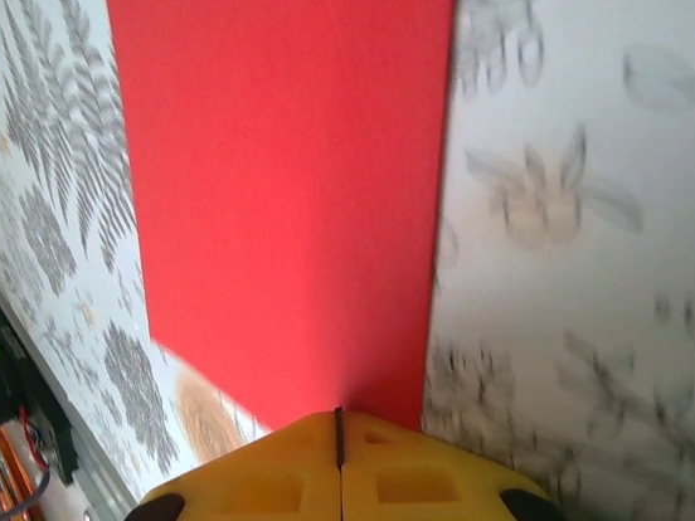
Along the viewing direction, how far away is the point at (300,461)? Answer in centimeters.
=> The camera is 7.2 cm from the point at (300,461).
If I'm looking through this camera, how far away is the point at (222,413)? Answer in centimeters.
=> Its depth is about 13.6 cm.
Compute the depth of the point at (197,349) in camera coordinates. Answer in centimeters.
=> I'd say 13.3 cm.
